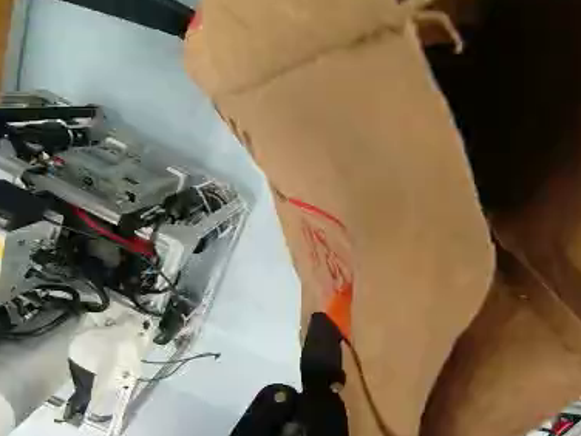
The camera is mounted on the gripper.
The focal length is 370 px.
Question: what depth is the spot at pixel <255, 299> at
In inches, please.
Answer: 44.9 in

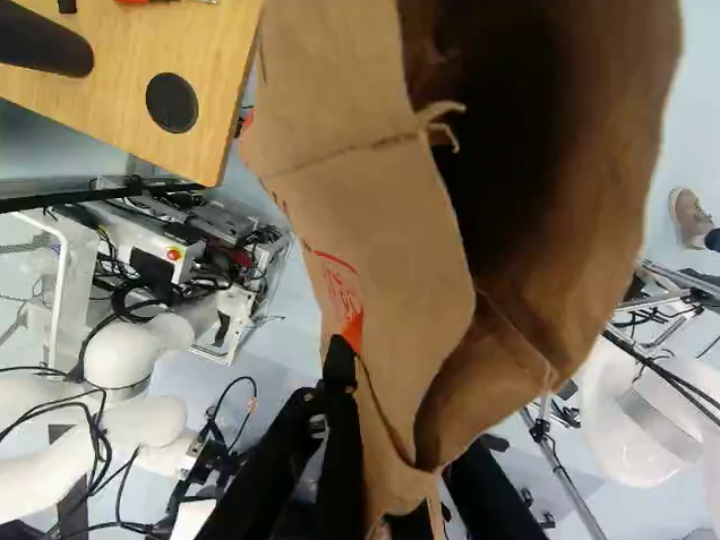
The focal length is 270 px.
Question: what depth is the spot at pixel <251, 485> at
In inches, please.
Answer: 3.4 in

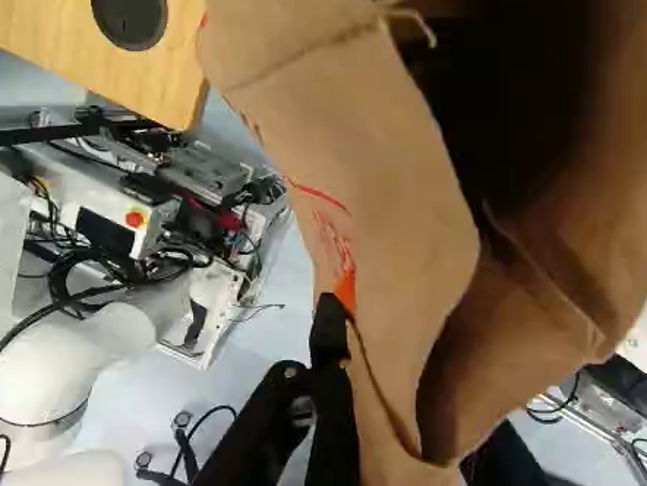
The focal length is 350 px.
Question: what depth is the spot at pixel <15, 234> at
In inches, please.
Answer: 26.7 in

